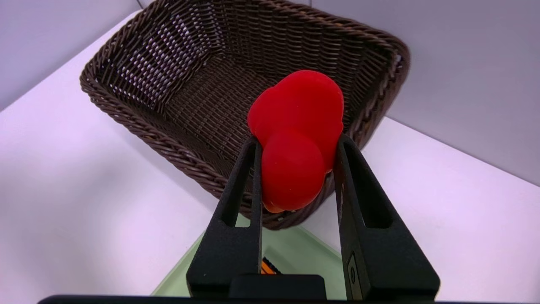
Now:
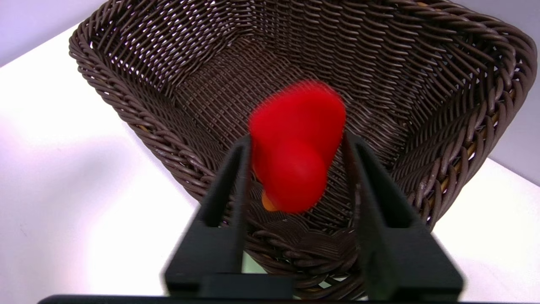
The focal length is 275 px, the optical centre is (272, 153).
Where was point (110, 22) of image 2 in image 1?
[108, 60]
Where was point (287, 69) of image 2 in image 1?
[254, 78]
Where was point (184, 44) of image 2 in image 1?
[168, 69]
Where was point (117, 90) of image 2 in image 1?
[124, 113]
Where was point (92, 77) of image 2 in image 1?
[102, 105]
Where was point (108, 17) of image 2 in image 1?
[107, 56]
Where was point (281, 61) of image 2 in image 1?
[248, 73]
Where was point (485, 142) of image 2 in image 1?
[375, 117]
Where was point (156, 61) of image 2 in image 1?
[147, 85]
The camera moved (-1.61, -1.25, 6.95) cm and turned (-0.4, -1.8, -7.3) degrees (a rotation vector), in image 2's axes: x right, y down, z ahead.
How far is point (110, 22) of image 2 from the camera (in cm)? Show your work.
In image 1: (108, 60)
Lens distortion: small
Without the rotation = (108, 60) rotated by (0.4, 1.8, 7.3) degrees = (132, 40)
Disparity in x = 132 - 110 = 22 px
Pixels from centre = 132 - 272 = -140 px
Depth = (focal length * move right - pixels from centre * move ahead) / disparity = (275 * (-1.61) - (-140) * 6.95) / 22 = (-442.75 - (-973)) / 22 = 530.25 / 22 = 24.1 cm
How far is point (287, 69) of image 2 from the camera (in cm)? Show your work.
In image 1: (254, 78)
Lens distortion: small
Without the rotation = (254, 78) rotated by (0.4, 1.8, 7.3) degrees = (272, 75)
Disparity in x = 272 - 287 = -15 px
Pixels from centre = 272 - 272 = 0 px
Depth = (focal length * move right - pixels from centre * move ahead) / disparity = (275 * (-1.61) - 0 * 6.95) / (-15) = (-442.75 - 0) / (-15) = -442.75 / (-15) = 29.5 cm
